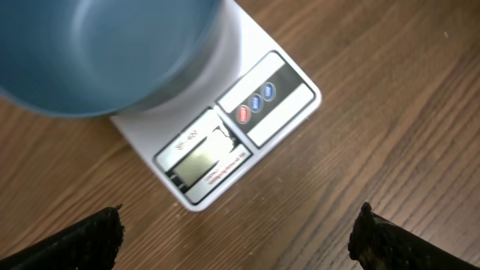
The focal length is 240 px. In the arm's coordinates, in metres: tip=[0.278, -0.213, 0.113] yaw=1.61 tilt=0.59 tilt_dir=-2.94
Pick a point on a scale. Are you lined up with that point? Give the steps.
Scale: at (200, 138)
Spot straight below the gripper: (254, 191)
Gap right in the picture ≈ -0.045 m
Gap up in the picture ≈ 0.045 m
Picture right, in the arm's axes = (cos(yaw), sin(yaw)) = (cos(1.61), sin(1.61)) = (-0.039, 0.999)
Picture up, in the arm's axes = (-sin(yaw), cos(yaw)) = (-0.999, -0.039)
Move = gap right × picture right + gap up × picture up = -0.045 × (-0.039, 0.999) + 0.045 × (-0.999, -0.039) = (-0.043, -0.047) m
Goal = tip + move = (0.278, -0.213) + (-0.043, -0.047) = (0.235, -0.260) m
Length of the move = √((-0.043)² + (-0.047)²) = 0.064 m
Lined up (within 0.02 m)? 0.064 ≥ 0.02, so no
